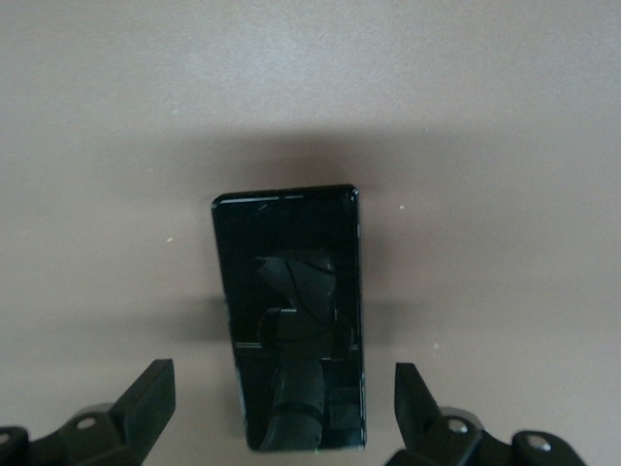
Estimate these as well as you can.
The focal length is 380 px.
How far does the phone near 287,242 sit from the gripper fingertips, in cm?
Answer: 6.0
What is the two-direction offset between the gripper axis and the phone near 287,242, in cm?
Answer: left 0.1 and up 5.3
